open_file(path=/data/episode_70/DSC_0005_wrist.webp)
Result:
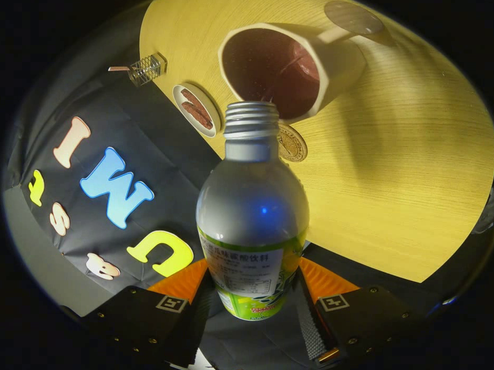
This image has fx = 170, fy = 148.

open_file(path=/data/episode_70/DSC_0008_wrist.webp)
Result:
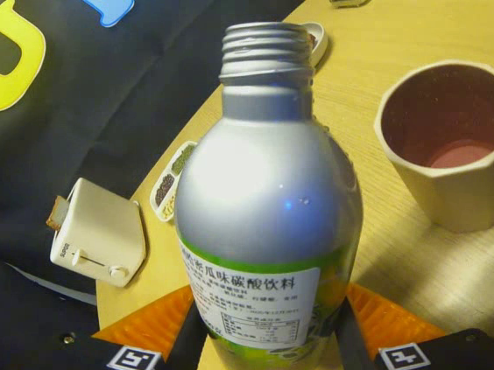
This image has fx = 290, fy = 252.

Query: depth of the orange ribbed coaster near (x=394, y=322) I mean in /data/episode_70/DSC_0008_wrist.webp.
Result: roughly 9.2 cm
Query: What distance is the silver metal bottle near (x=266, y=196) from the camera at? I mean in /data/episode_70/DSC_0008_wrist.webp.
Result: roughly 7.4 cm
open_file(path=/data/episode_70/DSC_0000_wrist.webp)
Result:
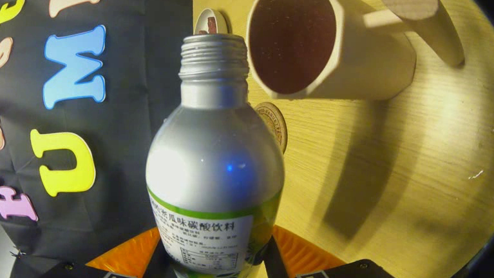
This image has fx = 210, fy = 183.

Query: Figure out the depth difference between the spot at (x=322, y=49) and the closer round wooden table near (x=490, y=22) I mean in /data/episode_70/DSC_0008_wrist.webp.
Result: roughly 19.5 cm
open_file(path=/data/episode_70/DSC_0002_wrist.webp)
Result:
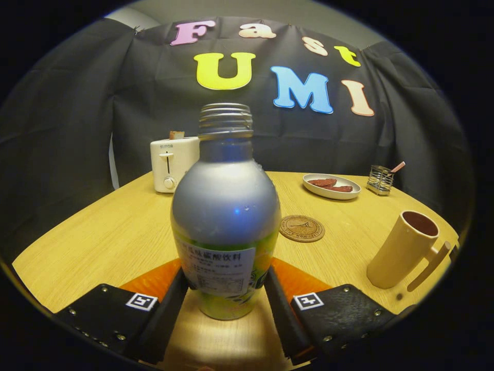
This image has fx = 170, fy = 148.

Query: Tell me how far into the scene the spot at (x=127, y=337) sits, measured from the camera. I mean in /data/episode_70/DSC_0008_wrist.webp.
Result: roughly 8.9 cm
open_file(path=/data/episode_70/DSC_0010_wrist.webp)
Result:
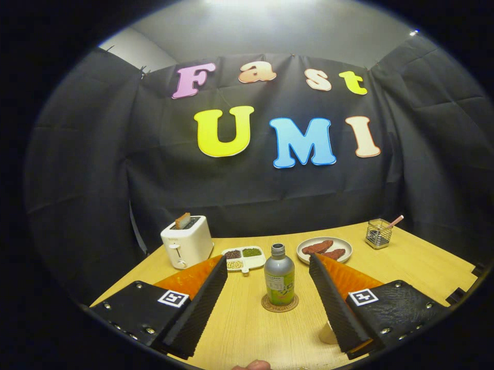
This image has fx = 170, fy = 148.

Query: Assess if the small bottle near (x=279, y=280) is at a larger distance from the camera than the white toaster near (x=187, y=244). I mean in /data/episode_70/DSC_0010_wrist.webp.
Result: no
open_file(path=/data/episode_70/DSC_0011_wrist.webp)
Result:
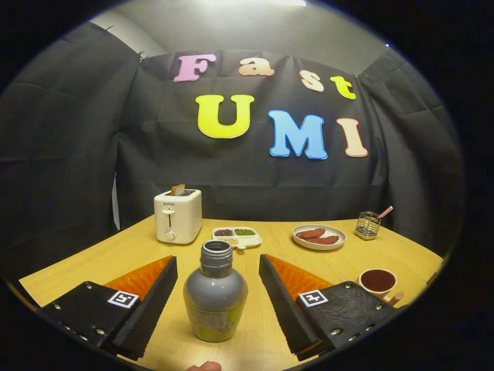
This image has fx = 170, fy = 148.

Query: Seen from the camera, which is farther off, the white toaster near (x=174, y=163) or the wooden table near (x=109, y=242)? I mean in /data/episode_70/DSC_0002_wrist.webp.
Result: the white toaster
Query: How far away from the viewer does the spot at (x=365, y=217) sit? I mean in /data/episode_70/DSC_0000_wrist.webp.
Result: roughly 16.5 cm
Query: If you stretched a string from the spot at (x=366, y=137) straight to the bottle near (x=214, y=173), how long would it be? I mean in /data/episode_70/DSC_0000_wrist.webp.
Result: roughly 14.6 cm
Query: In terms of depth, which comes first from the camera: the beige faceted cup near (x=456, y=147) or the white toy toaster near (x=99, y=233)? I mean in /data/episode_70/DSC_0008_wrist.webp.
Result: the beige faceted cup
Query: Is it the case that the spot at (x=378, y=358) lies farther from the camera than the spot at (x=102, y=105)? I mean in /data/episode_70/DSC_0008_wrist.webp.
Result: no
